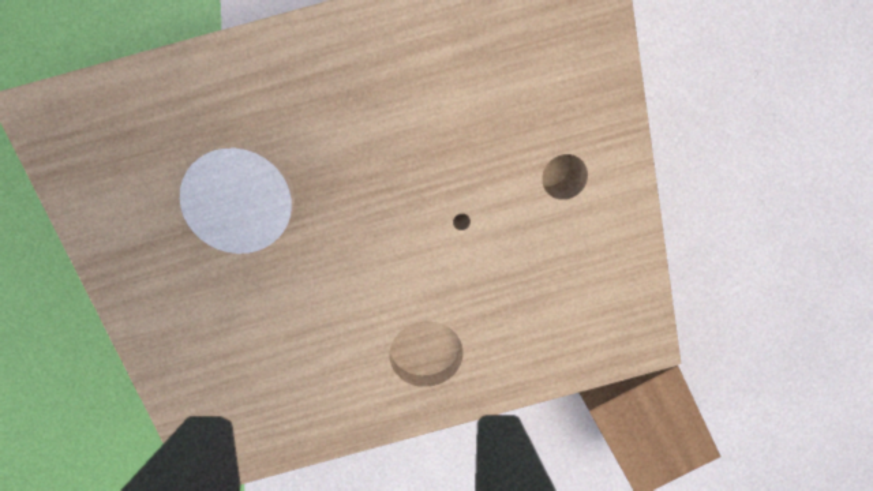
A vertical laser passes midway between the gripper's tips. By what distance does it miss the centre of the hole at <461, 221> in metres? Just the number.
0.029
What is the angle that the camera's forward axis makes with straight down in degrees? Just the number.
20
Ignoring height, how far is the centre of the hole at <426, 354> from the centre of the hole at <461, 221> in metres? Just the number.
0.050
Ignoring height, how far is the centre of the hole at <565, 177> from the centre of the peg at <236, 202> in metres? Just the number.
0.102
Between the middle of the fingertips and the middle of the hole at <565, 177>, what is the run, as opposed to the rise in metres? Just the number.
0.064
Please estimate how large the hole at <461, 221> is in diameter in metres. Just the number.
0.006
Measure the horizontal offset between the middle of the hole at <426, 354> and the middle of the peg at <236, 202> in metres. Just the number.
0.082
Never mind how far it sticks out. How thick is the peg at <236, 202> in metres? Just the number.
0.033
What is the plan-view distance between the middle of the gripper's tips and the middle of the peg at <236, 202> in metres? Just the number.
0.041
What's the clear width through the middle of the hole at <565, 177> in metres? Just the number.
0.015
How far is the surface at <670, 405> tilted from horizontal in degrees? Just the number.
0
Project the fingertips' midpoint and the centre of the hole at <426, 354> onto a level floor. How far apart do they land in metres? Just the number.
0.052
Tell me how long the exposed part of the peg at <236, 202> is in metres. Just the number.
0.007
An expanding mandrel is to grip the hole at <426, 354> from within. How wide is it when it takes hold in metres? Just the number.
0.026
